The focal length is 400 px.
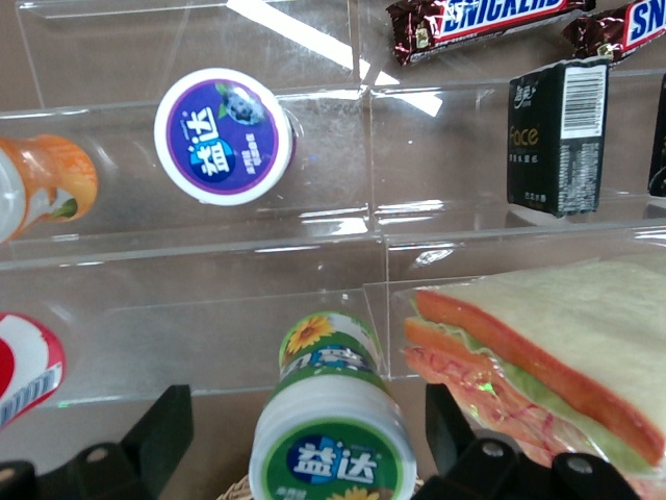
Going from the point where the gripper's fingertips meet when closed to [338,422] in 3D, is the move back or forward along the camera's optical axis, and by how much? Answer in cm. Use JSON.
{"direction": "back", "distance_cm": 3.1}

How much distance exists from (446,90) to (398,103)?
0.132 ft

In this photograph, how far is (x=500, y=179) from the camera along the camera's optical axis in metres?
0.336

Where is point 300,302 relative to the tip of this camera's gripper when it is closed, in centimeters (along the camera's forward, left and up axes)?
(19.5, 2.3, 0.8)

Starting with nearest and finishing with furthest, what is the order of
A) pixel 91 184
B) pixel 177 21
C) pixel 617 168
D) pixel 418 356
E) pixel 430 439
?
pixel 430 439
pixel 418 356
pixel 91 184
pixel 177 21
pixel 617 168

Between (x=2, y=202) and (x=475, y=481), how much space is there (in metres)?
0.202

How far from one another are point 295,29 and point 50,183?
20.6 centimetres

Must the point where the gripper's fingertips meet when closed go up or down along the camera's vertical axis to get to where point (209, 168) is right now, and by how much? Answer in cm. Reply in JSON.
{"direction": "up", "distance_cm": 8.7}

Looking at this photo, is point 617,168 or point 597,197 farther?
point 617,168

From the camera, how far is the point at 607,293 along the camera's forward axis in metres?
0.158

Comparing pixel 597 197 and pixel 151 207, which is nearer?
pixel 597 197

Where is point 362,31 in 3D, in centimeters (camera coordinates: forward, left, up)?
(30.8, -1.9, 16.9)

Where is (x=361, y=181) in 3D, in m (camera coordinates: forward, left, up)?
(0.333, -0.020, 0.057)

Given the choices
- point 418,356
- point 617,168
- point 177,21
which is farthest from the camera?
point 617,168

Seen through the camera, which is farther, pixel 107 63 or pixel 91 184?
pixel 107 63

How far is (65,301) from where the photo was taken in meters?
0.307

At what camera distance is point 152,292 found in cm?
34.6

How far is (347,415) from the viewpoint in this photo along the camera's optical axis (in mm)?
124

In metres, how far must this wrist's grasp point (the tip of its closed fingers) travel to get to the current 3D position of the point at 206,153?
0.103

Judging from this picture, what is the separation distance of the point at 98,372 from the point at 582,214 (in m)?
0.272

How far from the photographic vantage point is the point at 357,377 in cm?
14.2

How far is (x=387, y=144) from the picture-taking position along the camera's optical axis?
327 mm

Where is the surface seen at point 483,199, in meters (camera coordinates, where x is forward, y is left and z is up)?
(0.339, -0.123, 0.043)

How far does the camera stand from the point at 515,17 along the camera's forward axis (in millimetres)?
268

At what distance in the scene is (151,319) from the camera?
30.8 cm

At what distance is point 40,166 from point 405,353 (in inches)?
8.07

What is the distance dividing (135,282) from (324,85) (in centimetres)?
22.7
